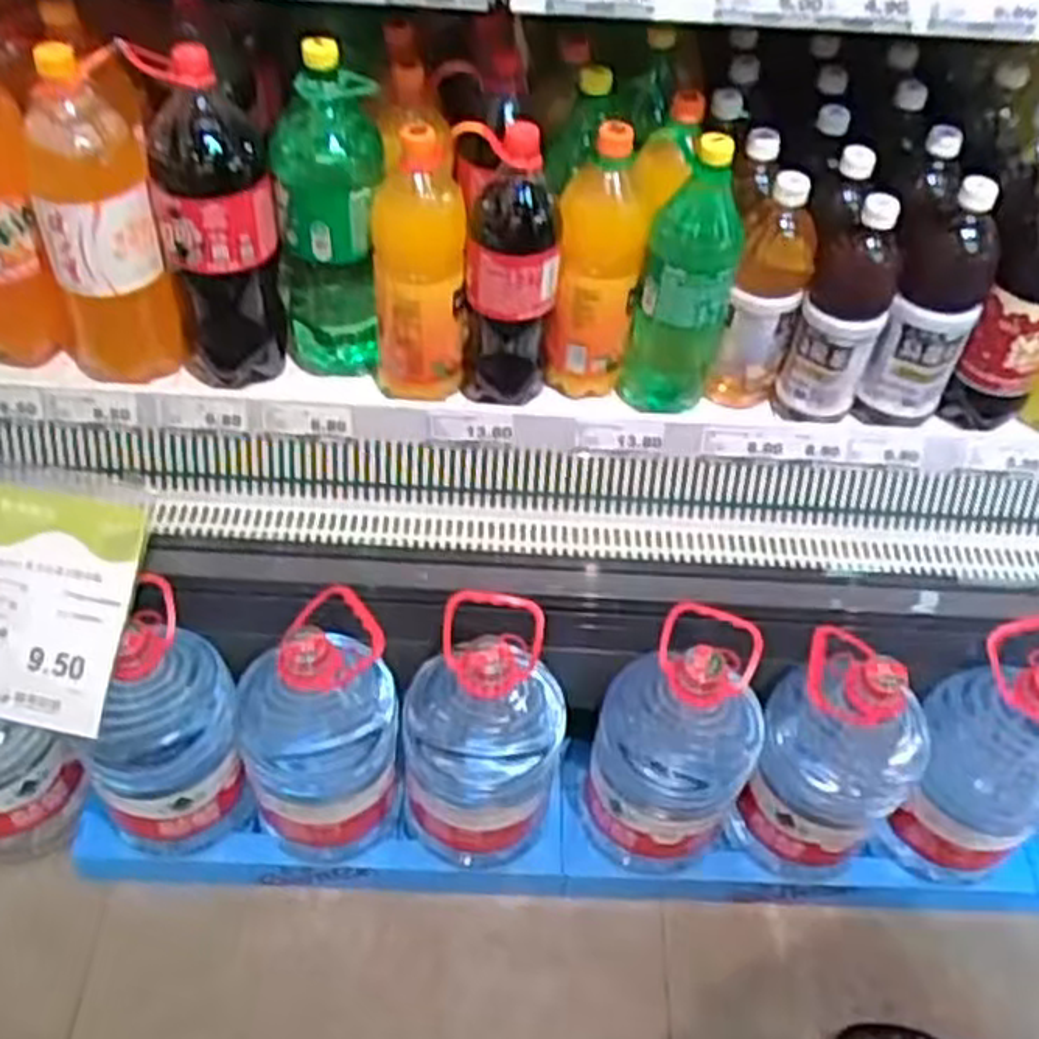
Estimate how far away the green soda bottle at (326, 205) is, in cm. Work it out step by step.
Opposite edges: (324, 35), (324, 375)
Real size ≈ 31.9 cm
Size in the image = 375 − 35 = 340 px
Focal length ≈ 1060 px
Depth = focal length × real size ÷ size in the image = 1060 × 31.9 ÷ 340 = 99.5 cm
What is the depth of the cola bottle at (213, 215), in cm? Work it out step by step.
Opposite edges: (179, 41), (255, 383)
Real size ≈ 32.1 cm
Size in the image = √((255 − 179)² + (383 − 41)²) = 350 px
Depth = focal length × real size ÷ size in the image = 1060 × 32.1 ÷ 350 = 97.2 cm
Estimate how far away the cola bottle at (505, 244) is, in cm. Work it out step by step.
Opposite edges: (514, 120), (520, 406)
Real size ≈ 26.3 cm
Size in the image = √((520 − 514)² + (406 − 120)²) = 286 px
Depth = focal length × real size ÷ size in the image = 1060 × 26.3 ÷ 286 = 97.5 cm
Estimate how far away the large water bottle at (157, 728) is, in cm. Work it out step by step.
Opposite edges: (143, 573), (181, 851)
Real size ≈ 26.7 cm
Size in the image = √((181 − 143)² + (851 − 573)²) = 281 px
Depth = focal length × real size ÷ size in the image = 1060 × 26.7 ÷ 281 = 100.7 cm
